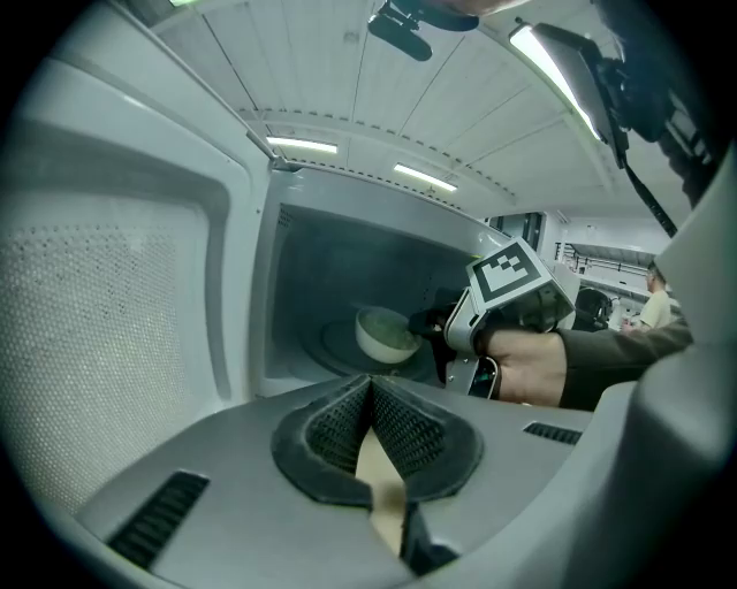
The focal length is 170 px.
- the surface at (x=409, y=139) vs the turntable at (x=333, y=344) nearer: turntable at (x=333, y=344)
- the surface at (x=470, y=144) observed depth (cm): 186.3
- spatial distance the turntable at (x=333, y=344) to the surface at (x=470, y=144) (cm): 315.7
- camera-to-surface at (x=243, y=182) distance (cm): 8.4
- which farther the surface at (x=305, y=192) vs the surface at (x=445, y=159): surface at (x=445, y=159)
